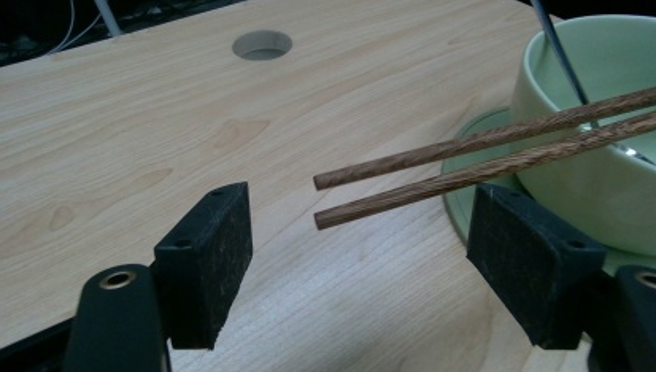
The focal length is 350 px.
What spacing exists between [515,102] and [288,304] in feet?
0.44

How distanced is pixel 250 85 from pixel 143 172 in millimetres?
99

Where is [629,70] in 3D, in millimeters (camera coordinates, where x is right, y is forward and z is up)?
(161, 183, 61)

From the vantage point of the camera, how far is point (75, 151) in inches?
8.22

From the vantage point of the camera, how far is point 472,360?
0.14 m

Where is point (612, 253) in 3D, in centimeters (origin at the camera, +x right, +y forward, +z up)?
(13.3, 16.0, -3.2)

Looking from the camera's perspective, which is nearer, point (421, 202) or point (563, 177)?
point (563, 177)

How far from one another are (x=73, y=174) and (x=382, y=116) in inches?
7.46

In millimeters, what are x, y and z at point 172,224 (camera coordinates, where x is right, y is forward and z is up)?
(-80, 176, -20)

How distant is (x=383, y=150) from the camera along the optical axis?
21.1 centimetres

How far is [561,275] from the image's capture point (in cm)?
6.6

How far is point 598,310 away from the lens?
6.4cm

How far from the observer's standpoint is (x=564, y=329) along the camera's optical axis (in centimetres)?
7.0

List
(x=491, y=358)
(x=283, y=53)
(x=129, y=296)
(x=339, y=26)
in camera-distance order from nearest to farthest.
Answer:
(x=129, y=296), (x=491, y=358), (x=283, y=53), (x=339, y=26)

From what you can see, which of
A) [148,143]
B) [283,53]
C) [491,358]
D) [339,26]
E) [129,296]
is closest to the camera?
[129,296]

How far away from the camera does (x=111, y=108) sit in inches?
9.24

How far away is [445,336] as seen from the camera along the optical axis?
14.2 centimetres

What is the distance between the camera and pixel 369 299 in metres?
0.15

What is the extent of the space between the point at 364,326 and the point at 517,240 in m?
0.09

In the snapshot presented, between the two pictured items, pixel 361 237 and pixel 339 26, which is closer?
pixel 361 237

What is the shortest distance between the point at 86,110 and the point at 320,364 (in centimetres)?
22.5

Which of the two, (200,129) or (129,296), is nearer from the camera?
(129,296)

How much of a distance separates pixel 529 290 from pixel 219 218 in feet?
0.23
